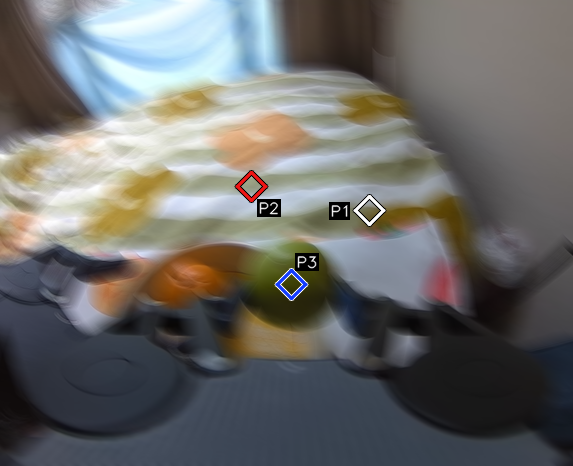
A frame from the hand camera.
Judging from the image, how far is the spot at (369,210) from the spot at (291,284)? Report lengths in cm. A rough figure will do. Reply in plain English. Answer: The Euclidean distance from the spot at (369,210) to the spot at (291,284) measures 44 centimeters.
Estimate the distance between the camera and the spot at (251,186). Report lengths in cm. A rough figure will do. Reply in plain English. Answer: The z-distance from the camera to the spot at (251,186) is 61 centimeters.
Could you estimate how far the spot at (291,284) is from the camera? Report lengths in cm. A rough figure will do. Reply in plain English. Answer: The spot at (291,284) is at a depth of 12 centimeters.
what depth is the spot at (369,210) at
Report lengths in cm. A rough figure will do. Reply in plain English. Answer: The spot at (369,210) appears at a camera distance of 52 centimeters.
